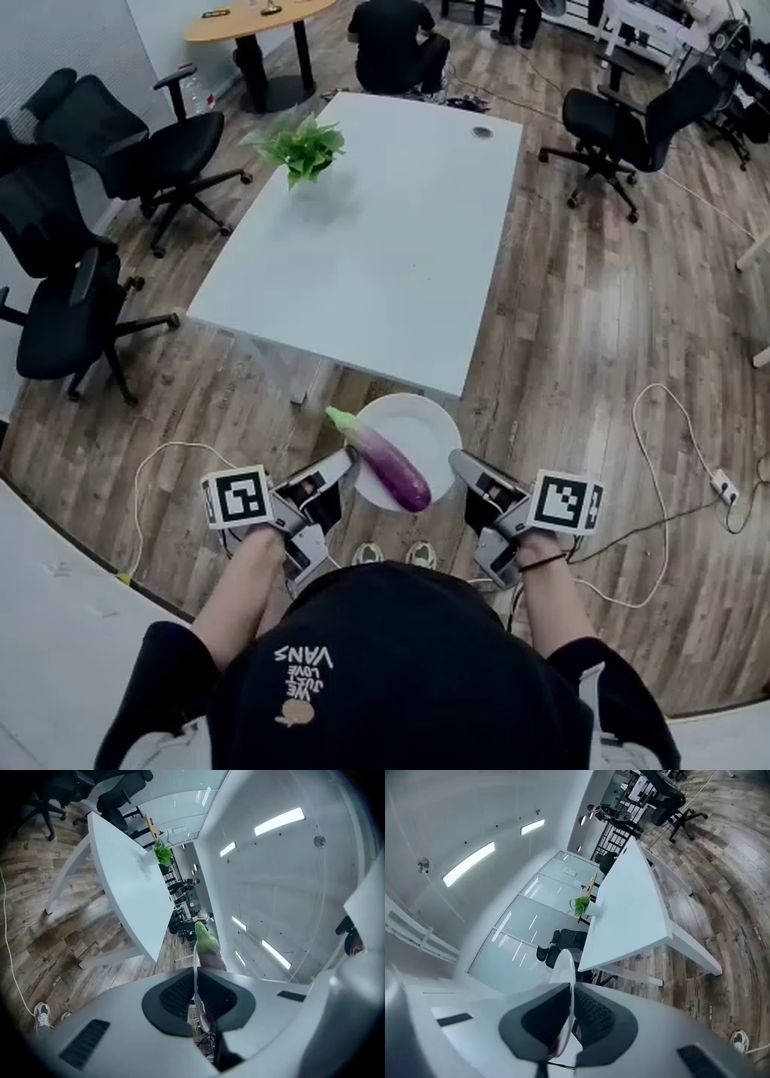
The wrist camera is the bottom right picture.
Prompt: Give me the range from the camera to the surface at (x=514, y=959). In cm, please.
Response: 206.8 centimeters from the camera.

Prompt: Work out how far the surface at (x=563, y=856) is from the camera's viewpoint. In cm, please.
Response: 421.2 centimeters or so.

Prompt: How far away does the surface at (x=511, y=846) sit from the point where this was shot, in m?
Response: It's about 2.631 meters away.

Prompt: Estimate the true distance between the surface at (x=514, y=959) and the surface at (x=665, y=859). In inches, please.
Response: They're about 127.3 inches apart.

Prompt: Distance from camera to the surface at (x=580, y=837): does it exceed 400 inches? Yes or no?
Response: no

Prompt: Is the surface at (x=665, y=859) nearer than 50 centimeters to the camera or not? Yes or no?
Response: no

